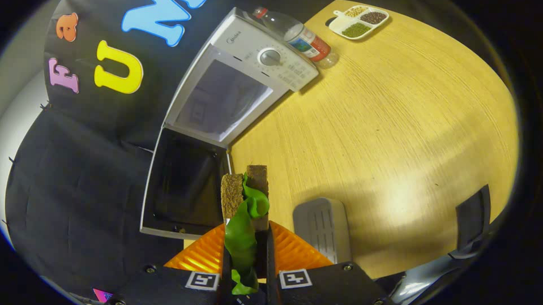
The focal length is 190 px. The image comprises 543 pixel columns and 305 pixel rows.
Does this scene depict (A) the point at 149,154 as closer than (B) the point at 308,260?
No

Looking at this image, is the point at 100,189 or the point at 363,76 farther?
the point at 100,189

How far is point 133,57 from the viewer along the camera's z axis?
0.513 metres

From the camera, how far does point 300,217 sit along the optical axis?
256 mm

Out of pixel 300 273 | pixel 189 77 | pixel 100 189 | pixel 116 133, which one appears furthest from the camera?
pixel 116 133

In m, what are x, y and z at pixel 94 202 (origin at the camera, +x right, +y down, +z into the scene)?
(-0.980, 0.337, 0.640)

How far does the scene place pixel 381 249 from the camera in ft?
0.657

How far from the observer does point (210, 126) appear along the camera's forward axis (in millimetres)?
542

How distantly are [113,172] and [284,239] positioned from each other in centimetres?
118.8

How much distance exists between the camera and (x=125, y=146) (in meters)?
0.939

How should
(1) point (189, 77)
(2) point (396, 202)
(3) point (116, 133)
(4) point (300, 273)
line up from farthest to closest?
(3) point (116, 133), (1) point (189, 77), (2) point (396, 202), (4) point (300, 273)

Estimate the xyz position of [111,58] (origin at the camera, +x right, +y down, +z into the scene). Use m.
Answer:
(-0.683, -0.486, 0.476)

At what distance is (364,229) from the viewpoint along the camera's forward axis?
236 millimetres

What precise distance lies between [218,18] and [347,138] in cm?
60.2

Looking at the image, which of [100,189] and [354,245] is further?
[100,189]

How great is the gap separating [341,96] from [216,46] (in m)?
0.265

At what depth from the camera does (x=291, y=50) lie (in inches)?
12.58

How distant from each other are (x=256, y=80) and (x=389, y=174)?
36.8 cm

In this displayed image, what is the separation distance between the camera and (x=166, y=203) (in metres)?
0.313

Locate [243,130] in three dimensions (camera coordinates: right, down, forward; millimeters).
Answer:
(-84, -78, 562)

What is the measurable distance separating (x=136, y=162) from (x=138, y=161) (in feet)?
0.055

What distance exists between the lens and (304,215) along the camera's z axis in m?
0.253

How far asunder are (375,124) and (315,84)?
0.191 meters
